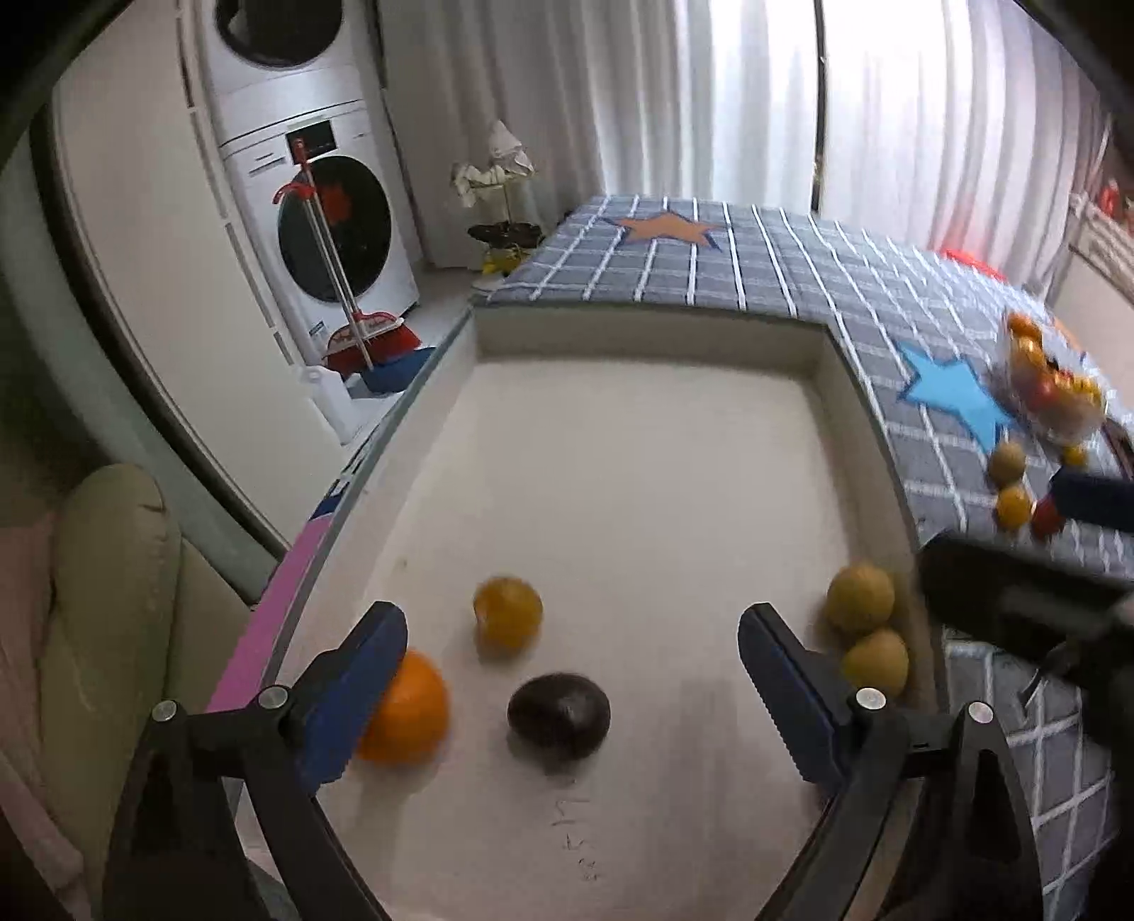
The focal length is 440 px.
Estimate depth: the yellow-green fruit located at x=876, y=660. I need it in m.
0.102 m from the camera.
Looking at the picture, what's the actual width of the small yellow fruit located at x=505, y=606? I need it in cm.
Around 2.1 cm across.
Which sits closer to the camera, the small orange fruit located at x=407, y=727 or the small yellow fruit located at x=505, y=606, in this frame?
The small orange fruit is closer.
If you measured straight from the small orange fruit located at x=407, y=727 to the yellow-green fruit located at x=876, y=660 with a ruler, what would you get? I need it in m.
Approximately 0.138 m.
